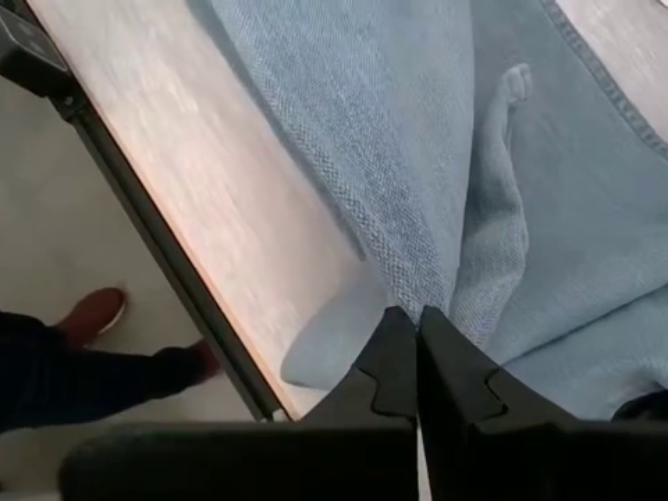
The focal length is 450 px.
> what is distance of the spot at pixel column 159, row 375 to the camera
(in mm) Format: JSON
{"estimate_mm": 1080}
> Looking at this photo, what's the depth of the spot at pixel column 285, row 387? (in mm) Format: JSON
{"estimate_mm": 305}
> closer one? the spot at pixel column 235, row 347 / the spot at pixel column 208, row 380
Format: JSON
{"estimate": "spot at pixel column 235, row 347"}
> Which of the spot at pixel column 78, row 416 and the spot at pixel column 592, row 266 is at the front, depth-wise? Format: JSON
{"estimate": "spot at pixel column 592, row 266"}
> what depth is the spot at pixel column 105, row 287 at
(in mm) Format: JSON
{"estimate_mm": 1329}
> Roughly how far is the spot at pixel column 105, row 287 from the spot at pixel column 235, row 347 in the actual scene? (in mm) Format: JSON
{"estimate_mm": 1169}
